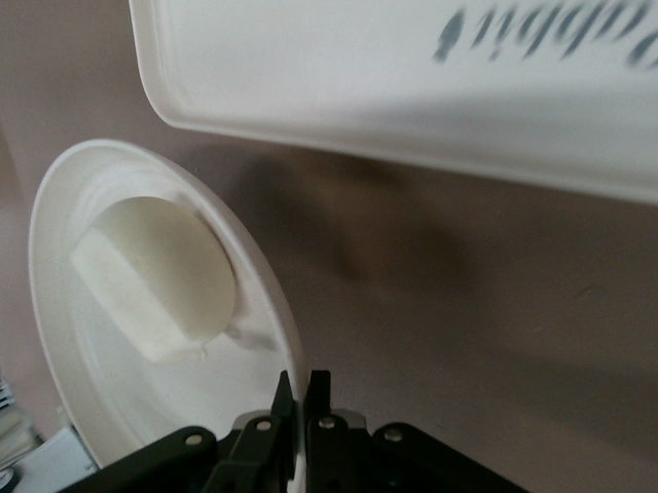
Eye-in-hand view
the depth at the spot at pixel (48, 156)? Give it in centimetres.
I'd estimate 39.7 cm.
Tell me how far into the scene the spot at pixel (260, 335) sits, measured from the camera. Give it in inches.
The camera is 6.6 in from the spot at pixel (260, 335).
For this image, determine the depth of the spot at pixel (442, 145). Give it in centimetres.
The spot at pixel (442, 145) sits about 15.2 cm away.
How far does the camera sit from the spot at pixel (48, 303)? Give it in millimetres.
Approximately 218 mm.
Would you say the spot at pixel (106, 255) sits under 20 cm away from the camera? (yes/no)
yes
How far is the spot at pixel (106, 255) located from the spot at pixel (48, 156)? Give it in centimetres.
Close to 33.6 cm.
